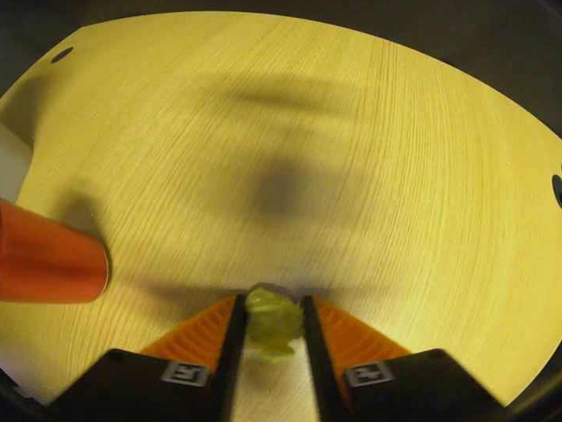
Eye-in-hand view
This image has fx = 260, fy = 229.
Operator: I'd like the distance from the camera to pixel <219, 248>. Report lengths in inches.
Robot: 6.4 in
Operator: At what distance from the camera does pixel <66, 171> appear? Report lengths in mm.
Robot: 175 mm
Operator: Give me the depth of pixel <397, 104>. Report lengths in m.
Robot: 0.200 m
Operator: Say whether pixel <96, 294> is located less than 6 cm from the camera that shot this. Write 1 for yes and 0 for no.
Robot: 0
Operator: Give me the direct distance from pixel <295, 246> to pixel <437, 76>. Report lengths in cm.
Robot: 28.1 cm
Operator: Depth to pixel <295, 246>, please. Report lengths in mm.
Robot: 164 mm
